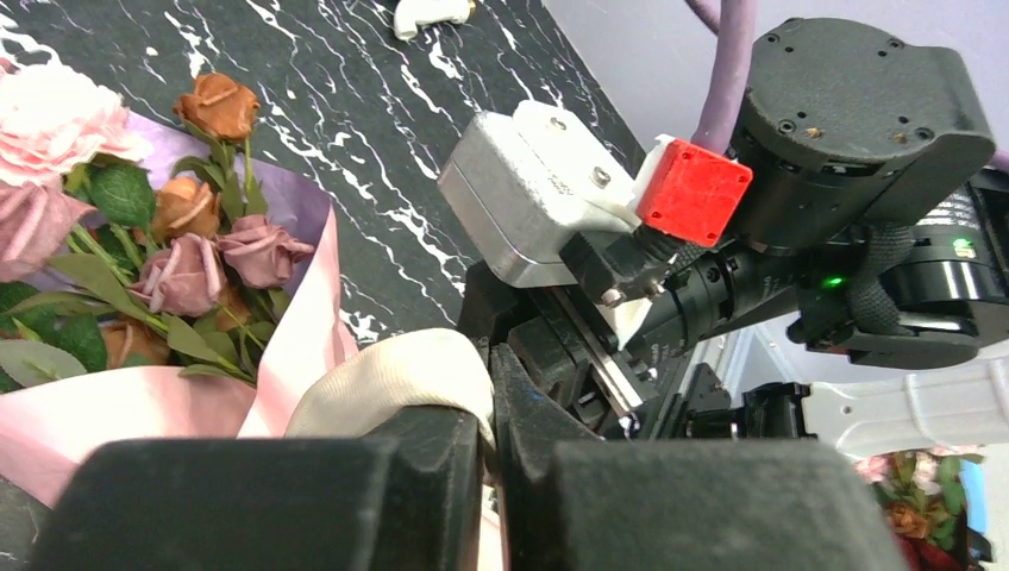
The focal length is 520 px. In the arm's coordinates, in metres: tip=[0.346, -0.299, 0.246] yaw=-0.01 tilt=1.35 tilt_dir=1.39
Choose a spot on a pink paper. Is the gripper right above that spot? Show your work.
Pink paper: at (86, 411)
Where the gripper would land: (487, 351)
Error right in the image ≈ -0.089 m
Error up in the image ≈ -0.006 m
Image right, in the arm's axes = (cos(yaw), sin(yaw)) = (cos(-0.01), sin(-0.01)) = (1.000, -0.010)
Image up, in the arm's axes = (-sin(yaw), cos(yaw)) = (0.010, 1.000)
Move = error right * image right + error up * image up = -0.089 * (1.000, -0.010) + (-0.006) * (0.010, 1.000) = (-0.089, -0.005) m
New position = tip + move = (0.346, -0.299) + (-0.089, -0.005) = (0.257, -0.304) m
Distance to move = sqrt((-0.089)^2 + (-0.005)^2) = 0.089 m
Lined up (within 0.02 m)? 0.089 >= 0.02, so no
